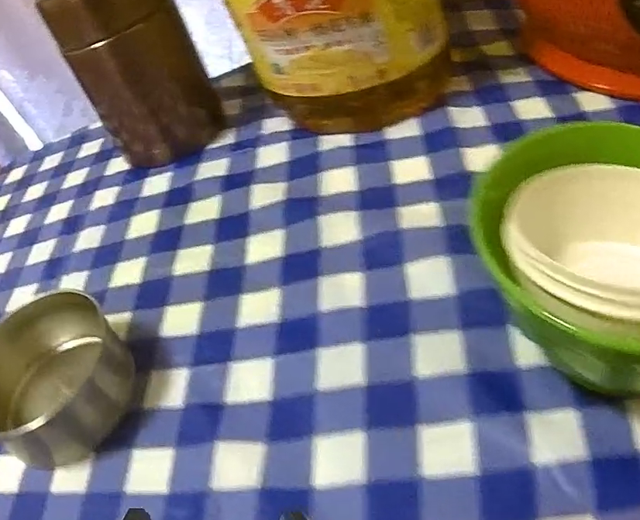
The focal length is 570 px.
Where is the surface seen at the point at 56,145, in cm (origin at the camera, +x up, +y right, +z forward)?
(15.1, -30.8, 64.4)

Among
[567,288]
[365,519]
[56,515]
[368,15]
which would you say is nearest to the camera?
[567,288]

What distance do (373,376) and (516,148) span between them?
5.61 inches

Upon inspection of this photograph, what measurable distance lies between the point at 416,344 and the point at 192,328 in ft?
0.480

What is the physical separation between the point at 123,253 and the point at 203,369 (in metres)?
0.153

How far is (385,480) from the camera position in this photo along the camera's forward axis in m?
0.261

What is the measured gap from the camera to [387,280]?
351 mm

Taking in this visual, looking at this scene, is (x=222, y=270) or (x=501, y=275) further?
(x=222, y=270)

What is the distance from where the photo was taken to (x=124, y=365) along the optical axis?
0.336m

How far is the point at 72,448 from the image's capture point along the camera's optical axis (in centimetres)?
30.5

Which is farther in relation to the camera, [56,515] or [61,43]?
[61,43]

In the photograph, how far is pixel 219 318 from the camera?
367 millimetres

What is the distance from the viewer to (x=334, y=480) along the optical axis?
268 mm

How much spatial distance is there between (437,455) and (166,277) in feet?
0.777

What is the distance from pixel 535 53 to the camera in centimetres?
47.5

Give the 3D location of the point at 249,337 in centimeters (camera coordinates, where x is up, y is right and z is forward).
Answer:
(-4.7, -4.3, 34.9)

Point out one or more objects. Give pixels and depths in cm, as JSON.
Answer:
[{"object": "steel bowl", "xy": [49, 377], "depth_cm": 36.5}, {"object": "green bowl", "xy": [618, 363], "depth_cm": 20.9}]

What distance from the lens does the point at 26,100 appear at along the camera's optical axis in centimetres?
146.4
